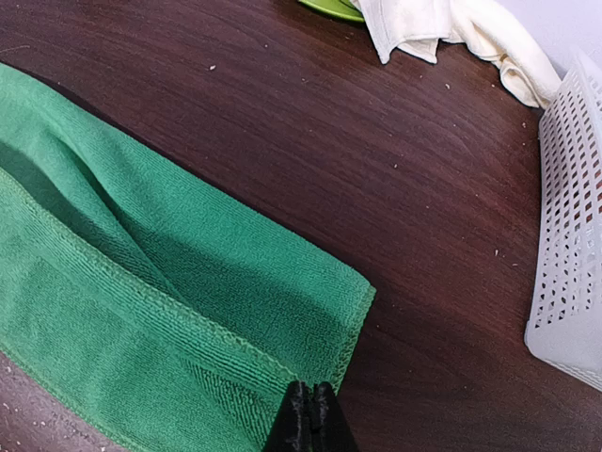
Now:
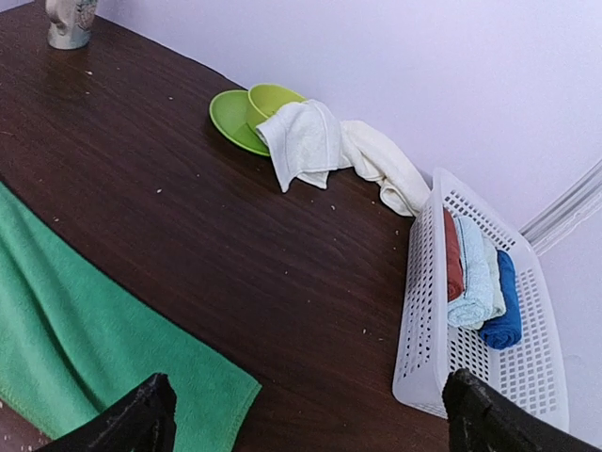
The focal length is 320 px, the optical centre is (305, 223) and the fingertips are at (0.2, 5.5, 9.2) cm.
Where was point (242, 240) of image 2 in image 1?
[332, 121]
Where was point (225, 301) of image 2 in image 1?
[310, 207]
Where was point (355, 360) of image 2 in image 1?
[485, 293]
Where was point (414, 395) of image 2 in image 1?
[560, 353]
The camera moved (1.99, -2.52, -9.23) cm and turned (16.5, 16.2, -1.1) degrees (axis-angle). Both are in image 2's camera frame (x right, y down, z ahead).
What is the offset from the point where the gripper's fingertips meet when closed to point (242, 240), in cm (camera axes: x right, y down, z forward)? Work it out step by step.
In image 1: (332, 121)
Lens distortion: too large to triangulate
Depth by eye: about 32.6 cm
Right of the camera: about -6.6 cm
Down from the camera: about 1.7 cm
Offset = (right, down, depth) - fingertips = (-6.6, 1.7, 32.6) - (0.2, 5.5, 9.2) = (-6.8, -3.8, 23.4) cm
Would closing now pinch that exact spot? no
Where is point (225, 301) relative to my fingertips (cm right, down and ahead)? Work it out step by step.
In image 1: (310, 207)
Lens distortion: too large to triangulate
Depth by eye: about 27.7 cm
Right of the camera: about -7.3 cm
Down from the camera: about 7.0 cm
Offset = (right, down, depth) - fingertips = (-7.3, 7.0, 27.7) - (0.2, 5.5, 9.2) = (-7.5, 1.5, 18.5) cm
Would closing now pinch that exact spot? no
